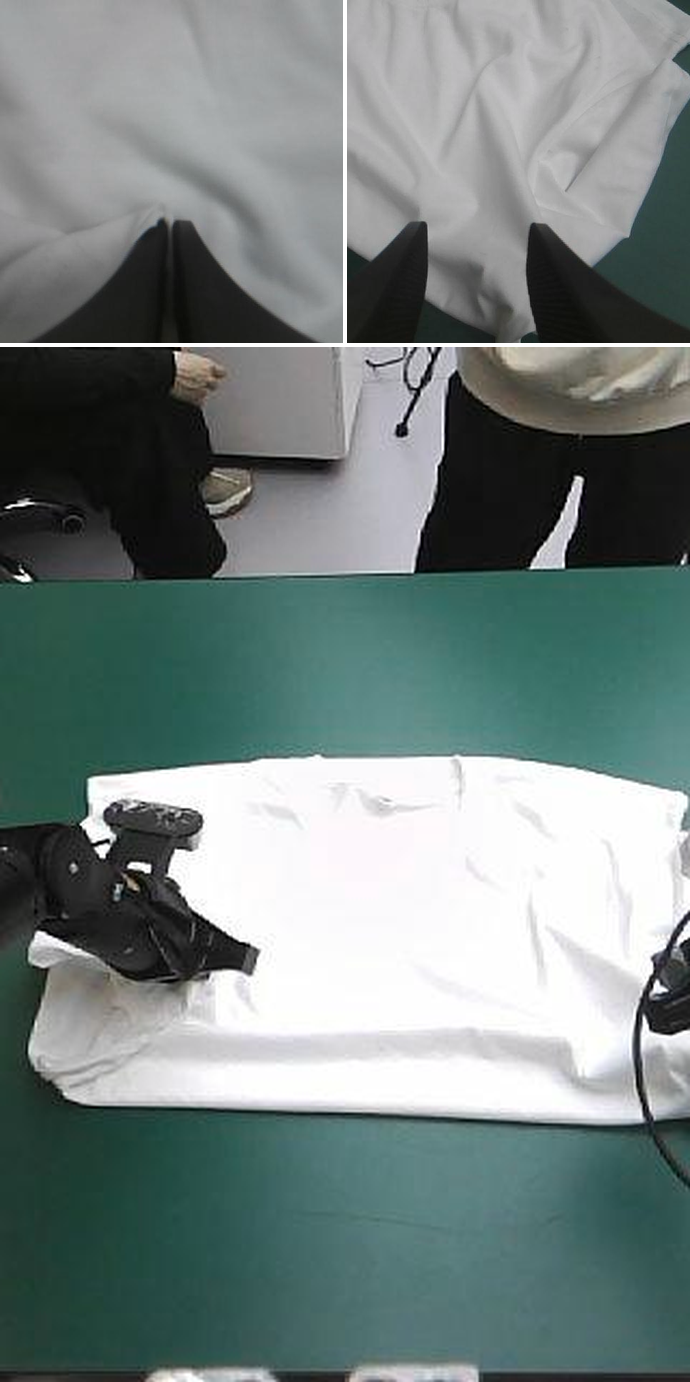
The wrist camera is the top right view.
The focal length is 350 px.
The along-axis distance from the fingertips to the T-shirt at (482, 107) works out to 0.18 metres.
